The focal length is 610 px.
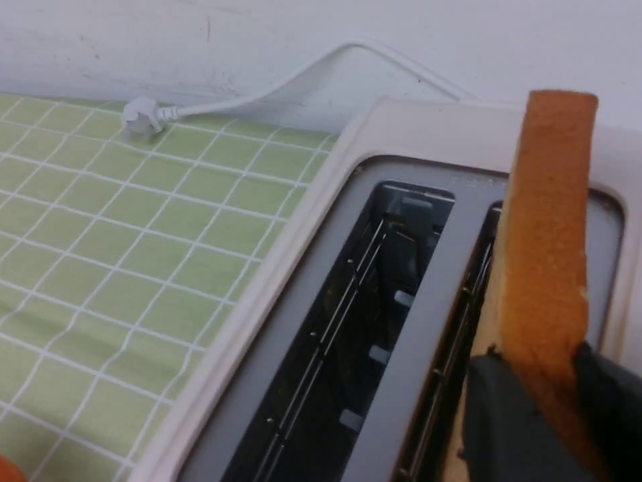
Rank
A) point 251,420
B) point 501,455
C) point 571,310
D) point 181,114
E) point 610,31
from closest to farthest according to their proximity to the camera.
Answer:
point 501,455 < point 571,310 < point 251,420 < point 610,31 < point 181,114

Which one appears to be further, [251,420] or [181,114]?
[181,114]

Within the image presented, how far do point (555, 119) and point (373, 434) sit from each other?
0.332ft

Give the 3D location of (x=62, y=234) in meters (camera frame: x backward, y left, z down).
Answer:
(-0.490, 0.212, -0.005)

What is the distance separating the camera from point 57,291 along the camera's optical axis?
44.8cm

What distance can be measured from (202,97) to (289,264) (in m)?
0.385

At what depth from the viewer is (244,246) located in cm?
44.7

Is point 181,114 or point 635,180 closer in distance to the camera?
point 635,180

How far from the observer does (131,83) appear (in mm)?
586

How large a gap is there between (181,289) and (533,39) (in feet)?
0.934

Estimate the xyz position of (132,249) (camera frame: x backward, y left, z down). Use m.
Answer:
(-0.465, 0.146, 0.006)

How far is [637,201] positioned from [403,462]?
10.7cm

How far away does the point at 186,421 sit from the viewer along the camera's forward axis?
177 millimetres

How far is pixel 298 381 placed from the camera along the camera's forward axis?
0.197 meters

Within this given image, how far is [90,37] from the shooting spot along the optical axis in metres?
0.561

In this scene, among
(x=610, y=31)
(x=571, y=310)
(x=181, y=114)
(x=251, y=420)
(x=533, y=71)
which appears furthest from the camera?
(x=181, y=114)

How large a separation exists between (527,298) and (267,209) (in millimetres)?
374

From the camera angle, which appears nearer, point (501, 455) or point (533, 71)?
point (501, 455)

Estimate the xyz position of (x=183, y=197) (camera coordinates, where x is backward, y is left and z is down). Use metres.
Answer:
(-0.495, 0.113, -0.036)

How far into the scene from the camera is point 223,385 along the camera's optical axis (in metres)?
0.185

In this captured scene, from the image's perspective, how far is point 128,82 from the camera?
1.929 feet

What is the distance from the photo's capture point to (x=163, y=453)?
0.171 m
